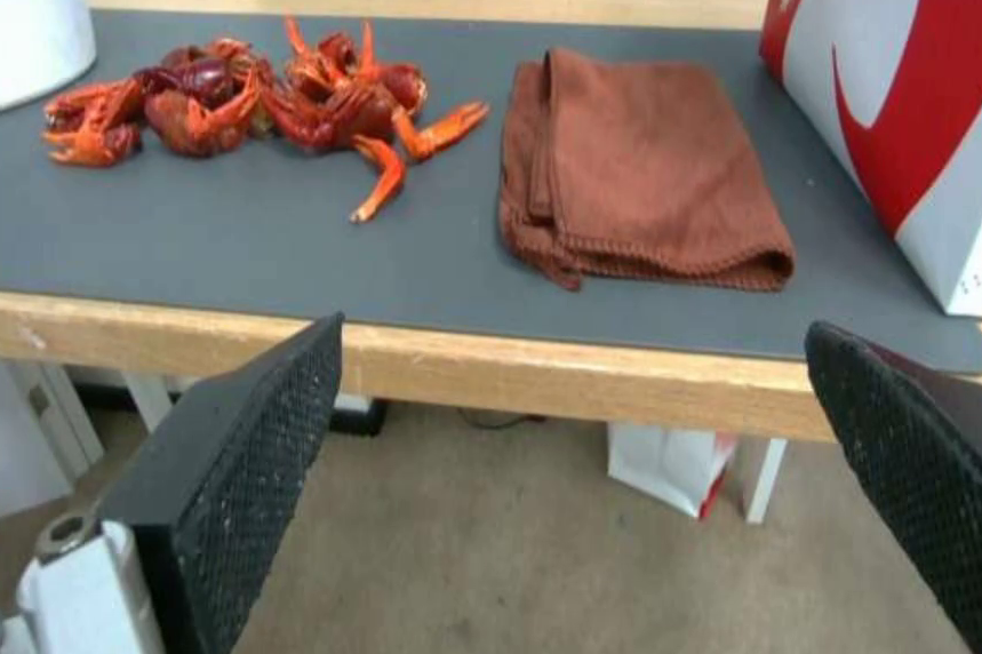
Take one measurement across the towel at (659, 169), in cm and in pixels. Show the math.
Real span ≈ 14.6 cm
Edges: (501, 168), (763, 170)
Span in pixels = √((763 − 501)² + (170 − 168)²) = 262 px
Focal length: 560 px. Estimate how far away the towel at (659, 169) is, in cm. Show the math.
Depth = focal length × real span ÷ span in pixels = 560 × 14.6 ÷ 262 = 31.2 cm
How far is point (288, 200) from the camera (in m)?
0.311
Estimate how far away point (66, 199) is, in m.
0.315
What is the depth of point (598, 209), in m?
0.267
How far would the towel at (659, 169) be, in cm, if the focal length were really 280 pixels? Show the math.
Depth = focal length × real span ÷ span in pixels = 280 × 14.6 ÷ 262 = 15.6 cm
